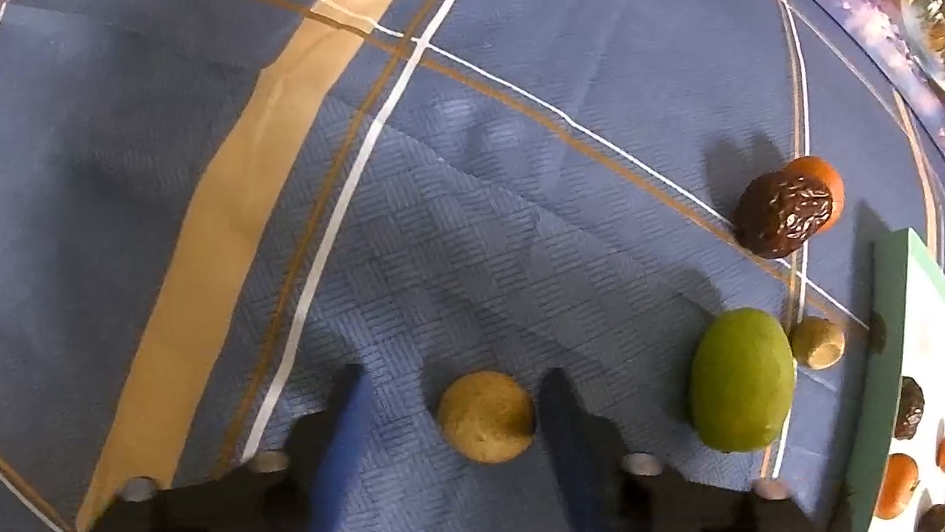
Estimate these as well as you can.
- How wide does the small round tan fruit at (486, 412) measure in metres? Number only.
= 0.025
- how far apart the small round tan fruit at (486, 412) and the smooth green oval fruit at (744, 371)
[metres] Number only.
= 0.082
- What is the distance between the camera and the small round tan fruit at (486, 412) in metres? Number only.
= 0.108
